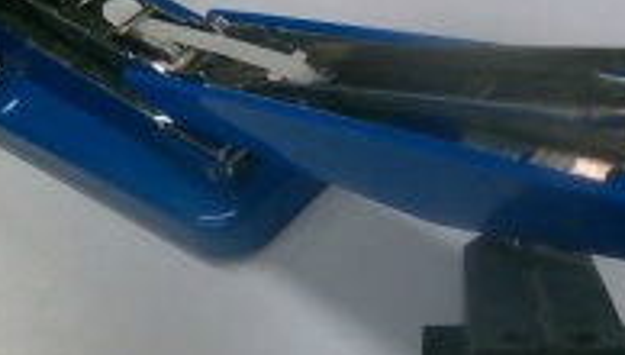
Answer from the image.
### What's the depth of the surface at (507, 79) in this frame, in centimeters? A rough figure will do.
8 cm.

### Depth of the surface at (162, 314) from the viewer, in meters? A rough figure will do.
0.15 m.

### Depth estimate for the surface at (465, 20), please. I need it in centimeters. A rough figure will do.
19 cm.

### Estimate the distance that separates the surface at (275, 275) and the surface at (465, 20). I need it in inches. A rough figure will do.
4 in.

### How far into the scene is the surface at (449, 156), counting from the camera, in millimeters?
81 mm.

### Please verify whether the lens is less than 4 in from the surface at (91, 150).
No.

